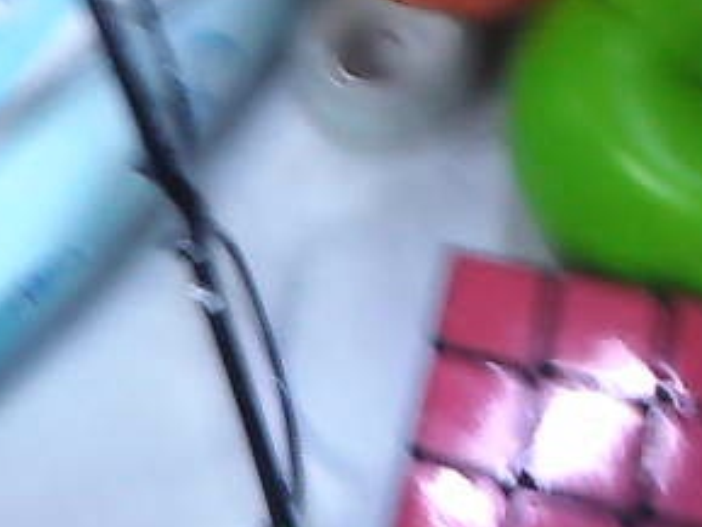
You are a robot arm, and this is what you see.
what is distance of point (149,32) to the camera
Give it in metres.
It's 0.247 m away.
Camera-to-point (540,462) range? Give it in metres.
Around 0.191 m.
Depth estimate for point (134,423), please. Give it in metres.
I'd say 0.260 m.
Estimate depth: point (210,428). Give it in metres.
Close to 0.258 m.
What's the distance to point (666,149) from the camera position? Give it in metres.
Its depth is about 0.196 m.
